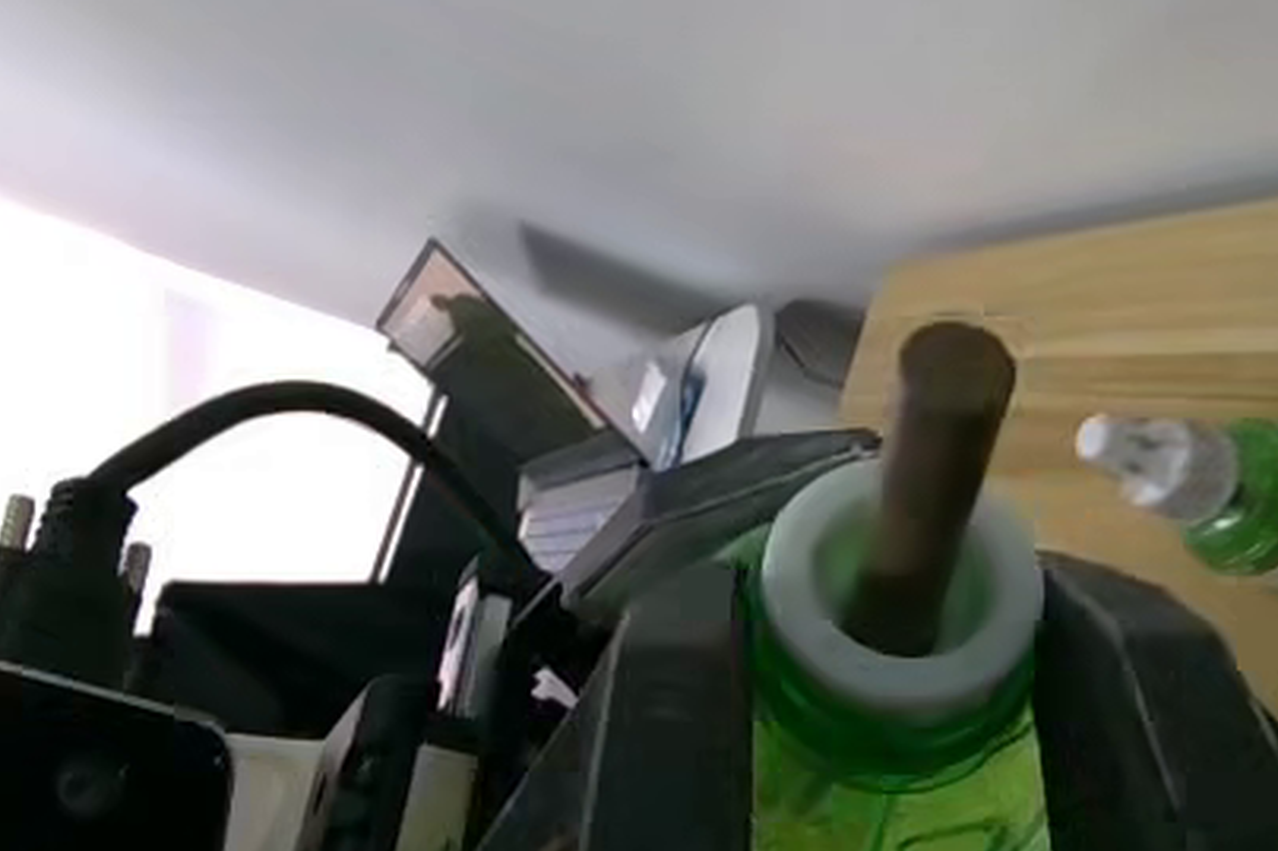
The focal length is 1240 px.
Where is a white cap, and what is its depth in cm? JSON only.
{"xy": [1172, 466], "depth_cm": 32.9}
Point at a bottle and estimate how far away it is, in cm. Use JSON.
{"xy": [1263, 501], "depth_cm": 33.6}
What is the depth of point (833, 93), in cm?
46.5
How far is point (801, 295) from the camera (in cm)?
78.2
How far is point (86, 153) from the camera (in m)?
0.902
